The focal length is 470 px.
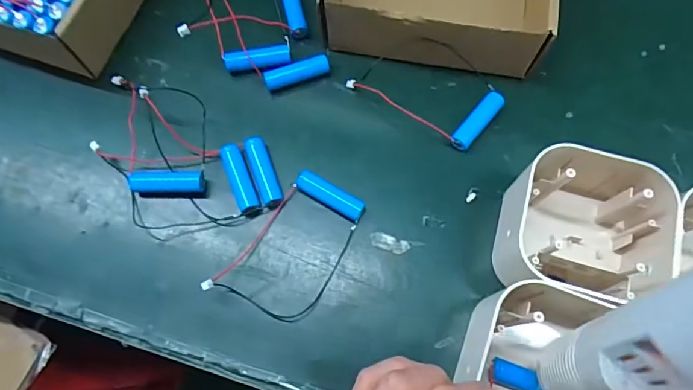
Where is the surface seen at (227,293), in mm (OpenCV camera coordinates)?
(-80, 66, 318)

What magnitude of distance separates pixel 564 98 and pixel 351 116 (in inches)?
6.54

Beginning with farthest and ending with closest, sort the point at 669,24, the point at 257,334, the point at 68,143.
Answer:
the point at 669,24 → the point at 68,143 → the point at 257,334

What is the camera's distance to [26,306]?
0.31 metres

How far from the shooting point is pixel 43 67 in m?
0.36

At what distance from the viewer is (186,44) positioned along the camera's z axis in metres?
0.38

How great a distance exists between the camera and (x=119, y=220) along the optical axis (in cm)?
33.2

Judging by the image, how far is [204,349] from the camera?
308 millimetres

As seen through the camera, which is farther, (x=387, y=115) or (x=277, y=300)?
(x=387, y=115)

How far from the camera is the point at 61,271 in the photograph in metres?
0.32

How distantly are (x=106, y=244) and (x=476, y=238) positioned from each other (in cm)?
25.8

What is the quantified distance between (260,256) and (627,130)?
0.29 metres

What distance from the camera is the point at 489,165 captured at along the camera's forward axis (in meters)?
0.34

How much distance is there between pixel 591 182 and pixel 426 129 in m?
0.12

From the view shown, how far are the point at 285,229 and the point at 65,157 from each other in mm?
167

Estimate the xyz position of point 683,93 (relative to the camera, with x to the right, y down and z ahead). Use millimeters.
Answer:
(259, -77, 362)

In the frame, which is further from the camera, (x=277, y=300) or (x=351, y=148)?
(x=351, y=148)

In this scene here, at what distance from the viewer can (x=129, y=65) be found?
0.36 meters

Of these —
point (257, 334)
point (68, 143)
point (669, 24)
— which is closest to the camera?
point (257, 334)

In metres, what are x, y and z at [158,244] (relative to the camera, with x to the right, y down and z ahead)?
(-0.131, 0.034, 0.329)

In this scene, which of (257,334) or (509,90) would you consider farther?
(509,90)

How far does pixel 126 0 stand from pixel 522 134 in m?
0.32

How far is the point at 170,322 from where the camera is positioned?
12.35 inches
